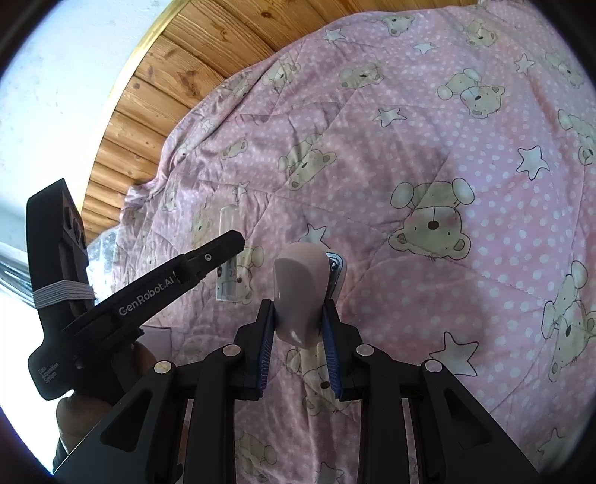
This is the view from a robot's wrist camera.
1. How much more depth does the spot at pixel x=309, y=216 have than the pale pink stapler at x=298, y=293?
about 7.9 cm
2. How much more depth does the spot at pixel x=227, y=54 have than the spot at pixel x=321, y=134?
about 4.6 cm
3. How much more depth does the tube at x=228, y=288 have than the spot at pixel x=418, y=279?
about 5.1 cm
